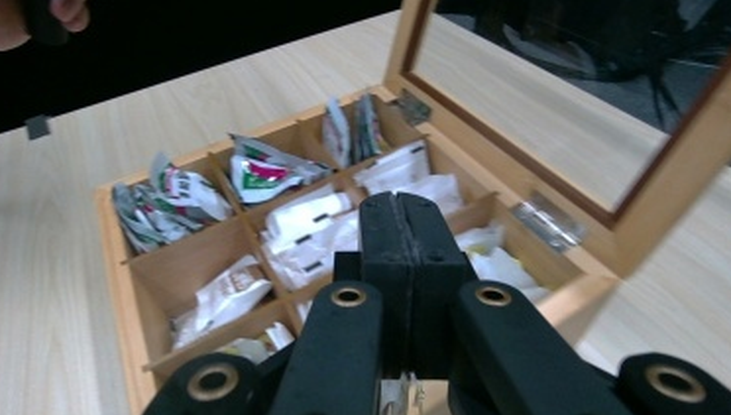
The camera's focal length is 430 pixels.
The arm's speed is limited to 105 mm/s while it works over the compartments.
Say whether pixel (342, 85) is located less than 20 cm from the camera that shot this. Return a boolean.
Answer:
False
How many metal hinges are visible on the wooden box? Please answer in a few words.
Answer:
Two metal hinges.
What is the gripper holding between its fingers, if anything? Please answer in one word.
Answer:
Nothing
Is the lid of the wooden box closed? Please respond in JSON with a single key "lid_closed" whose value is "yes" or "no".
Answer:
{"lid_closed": "no"}
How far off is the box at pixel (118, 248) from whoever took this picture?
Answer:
About 24.3 cm.
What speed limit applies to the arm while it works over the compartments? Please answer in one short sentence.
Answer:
The arm's speed is limited to 105 mm/s.
